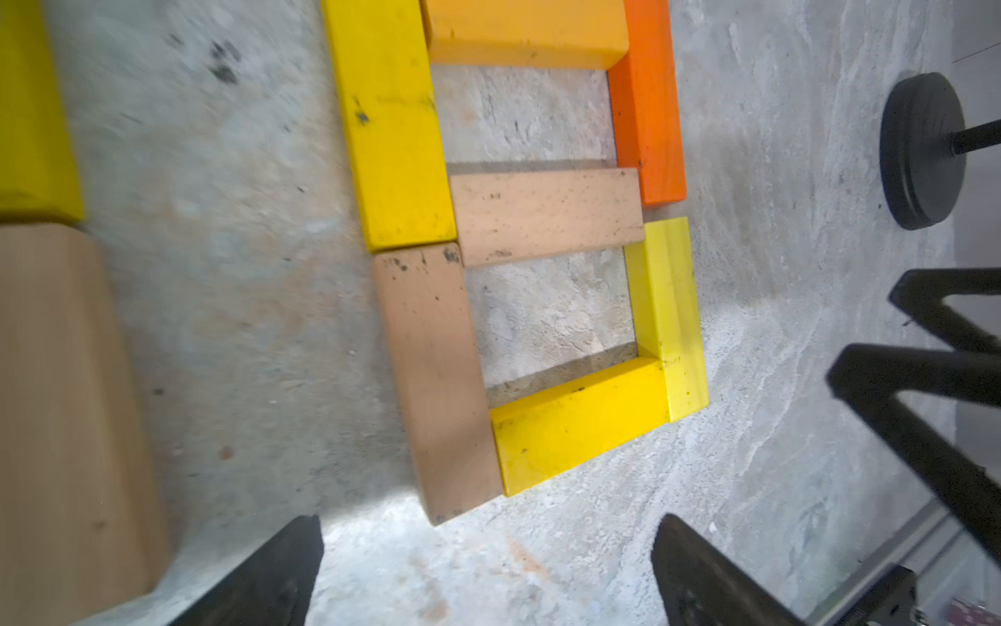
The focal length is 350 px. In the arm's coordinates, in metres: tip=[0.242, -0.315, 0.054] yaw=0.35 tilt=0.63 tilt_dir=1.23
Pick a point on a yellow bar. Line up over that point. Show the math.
Yellow bar: pixel (373, 31)
Going straight down, the gripper lands at: (452, 486)
Error right in the picture ~ -0.025 m
Error up in the picture ~ 0.139 m
Picture right, in the arm's axes = (cos(yaw), sin(yaw)) = (cos(0.35), sin(0.35)) = (0.939, 0.343)
Picture up, in the arm's axes = (-sin(yaw), cos(yaw)) = (-0.343, 0.939)
Move = error right * picture right + error up * picture up = -0.025 * (0.939, 0.343) + 0.139 * (-0.343, 0.939) = (-0.071, 0.122) m
Target = tip + move = (0.242, -0.315) + (-0.071, 0.122) = (0.171, -0.193) m
Distance to move = sqrt((-0.071)**2 + 0.122**2) = 0.141 m
Lined up before moving (within 0.02 m)? 0.141 >= 0.02, so no
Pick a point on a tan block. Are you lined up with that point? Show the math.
Tan block: pixel (526, 214)
Going straight down, the gripper lands at: (452, 486)
Error right in the picture ~ 0.030 m
Error up in the picture ~ 0.090 m
Picture right, in the arm's axes = (cos(yaw), sin(yaw)) = (cos(0.35), sin(0.35)) = (0.939, 0.343)
Picture up, in the arm's axes = (-sin(yaw), cos(yaw)) = (-0.343, 0.939)
Move = error right * picture right + error up * picture up = 0.030 * (0.939, 0.343) + 0.090 * (-0.343, 0.939) = (-0.003, 0.095) m
Target = tip + move = (0.242, -0.315) + (-0.003, 0.095) = (0.239, -0.220) m
Distance to move = sqrt((-0.003)**2 + 0.095**2) = 0.095 m
Lined up (within 0.02 m)? 0.095 >= 0.02, so no
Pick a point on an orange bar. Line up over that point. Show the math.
Orange bar: pixel (641, 76)
Going straight down, the gripper lands at: (452, 486)
Error right in the picture ~ 0.088 m
Error up in the picture ~ 0.154 m
Picture right, in the arm's axes = (cos(yaw), sin(yaw)) = (cos(0.35), sin(0.35)) = (0.939, 0.343)
Picture up, in the arm's axes = (-sin(yaw), cos(yaw)) = (-0.343, 0.939)
Move = error right * picture right + error up * picture up = 0.088 * (0.939, 0.343) + 0.154 * (-0.343, 0.939) = (0.030, 0.175) m
Target = tip + move = (0.242, -0.315) + (0.030, 0.175) = (0.272, -0.140) m
Distance to move = sqrt(0.030**2 + 0.175**2) = 0.178 m
Lined up before moving (within 0.02 m)? 0.178 >= 0.02, so no
